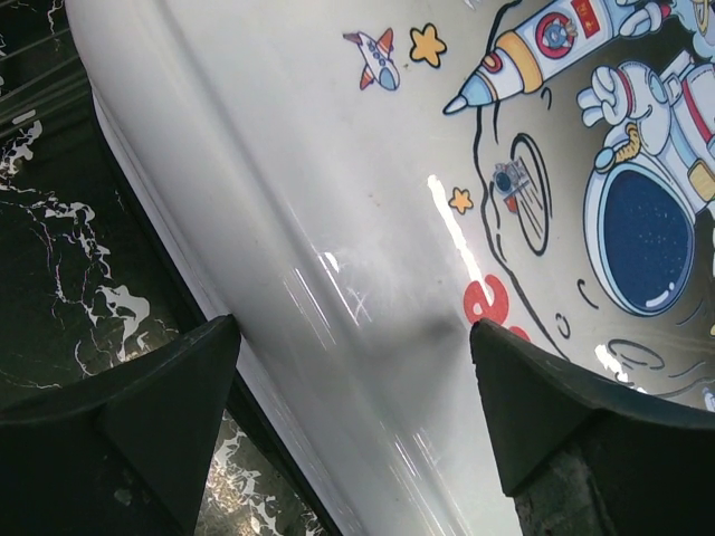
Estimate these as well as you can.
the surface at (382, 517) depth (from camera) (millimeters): 155
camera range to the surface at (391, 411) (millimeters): 148
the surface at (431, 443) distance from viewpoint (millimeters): 153
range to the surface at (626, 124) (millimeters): 199
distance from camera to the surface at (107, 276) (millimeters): 324
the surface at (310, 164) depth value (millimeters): 143
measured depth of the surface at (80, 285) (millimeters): 317
